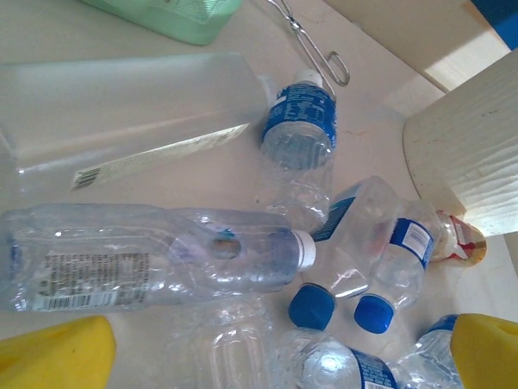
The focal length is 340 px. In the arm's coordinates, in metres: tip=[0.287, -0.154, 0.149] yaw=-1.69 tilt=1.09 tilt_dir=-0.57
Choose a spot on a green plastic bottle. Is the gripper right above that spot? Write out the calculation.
Green plastic bottle: pixel (194, 21)
Going straight down, the gripper lands at: (126, 357)
Error right in the picture ≈ -0.005 m (as if seen from straight overhead; perspective puts the point's pixel right of the landing spot)
Error up in the picture ≈ 0.245 m
Picture right, in the arm's axes = (cos(yaw), sin(yaw)) = (cos(-1.69), sin(-1.69)) = (-0.119, -0.993)
Picture up, in the arm's axes = (-sin(yaw), cos(yaw)) = (0.993, -0.119)
Move = error right · picture right + error up · picture up = -0.005 · (-0.119, -0.993) + 0.245 · (0.993, -0.119) = (0.244, -0.024) m
Goal = tip + move = (0.287, -0.154) + (0.244, -0.024) = (0.531, -0.178) m
Length of the move = √(0.244² + (-0.024)²) = 0.245 m
Lined up (within 0.02 m)? 0.245 ≥ 0.02, so no
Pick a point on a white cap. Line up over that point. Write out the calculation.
White cap: pixel (307, 246)
Going straight down, the gripper lands at: (126, 357)
Error right in the picture ≈ 0.099 m
Error up in the picture ≈ 0.074 m
Picture right, in the arm's axes = (cos(yaw), sin(yaw)) = (cos(-1.69), sin(-1.69)) = (-0.119, -0.993)
Picture up, in the arm's axes = (-sin(yaw), cos(yaw)) = (0.993, -0.119)
Move = error right · picture right + error up · picture up = 0.099 · (-0.119, -0.993) + 0.074 · (0.993, -0.119) = (0.062, -0.107) m
Goal = tip + move = (0.287, -0.154) + (0.062, -0.107) = (0.349, -0.261) m
Length of the move = √(0.062² + (-0.107)²) = 0.124 m
Lined up before the move (within 0.02 m)? 0.124 ≥ 0.02, so no
